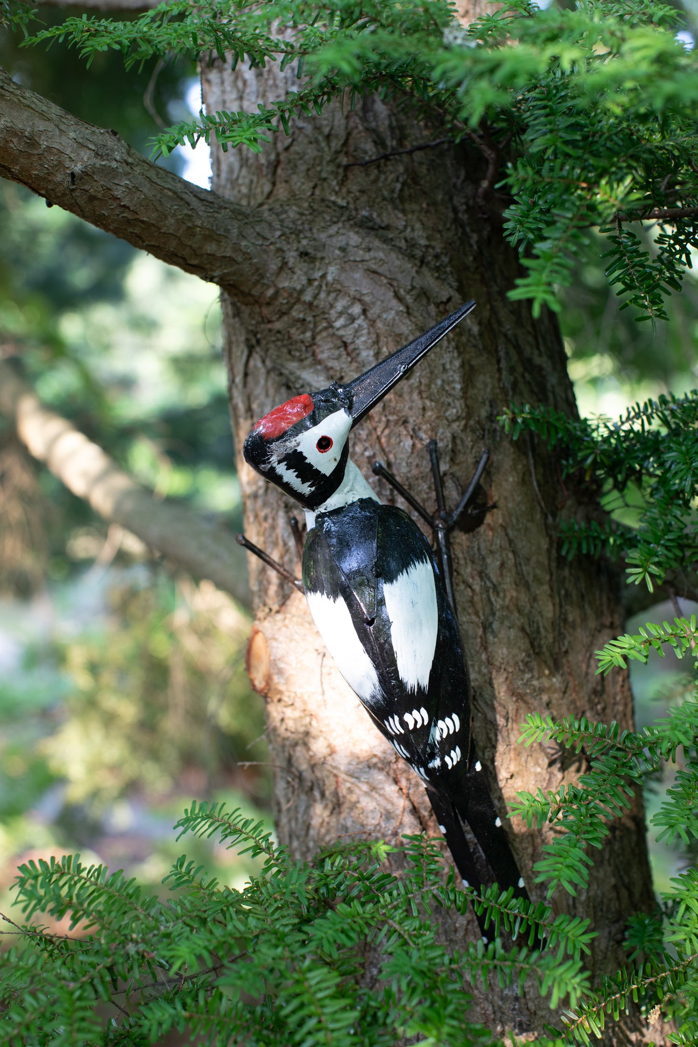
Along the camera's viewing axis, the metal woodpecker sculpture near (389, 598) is 0.47 metres out.
